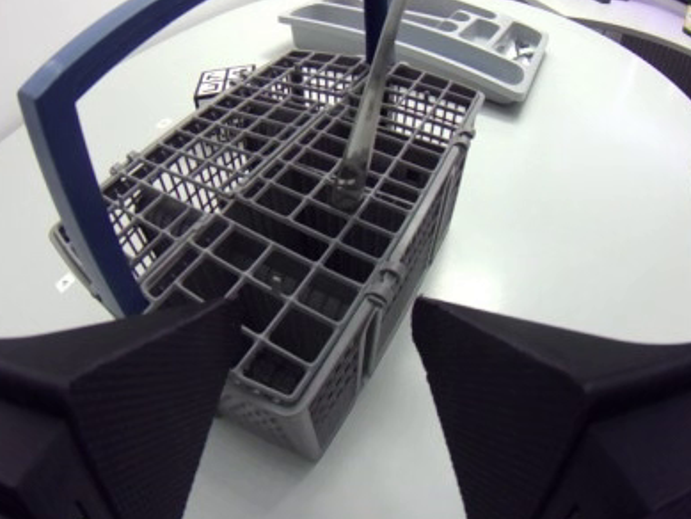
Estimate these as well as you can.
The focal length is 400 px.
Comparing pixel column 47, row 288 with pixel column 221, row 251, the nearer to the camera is pixel column 221, row 251.
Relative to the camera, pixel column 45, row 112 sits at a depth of 0.08 metres.
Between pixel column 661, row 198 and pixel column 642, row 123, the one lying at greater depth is pixel column 642, row 123.
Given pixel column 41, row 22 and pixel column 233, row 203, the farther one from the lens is pixel column 41, row 22.
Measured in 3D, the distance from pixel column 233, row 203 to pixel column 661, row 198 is 0.43 metres.
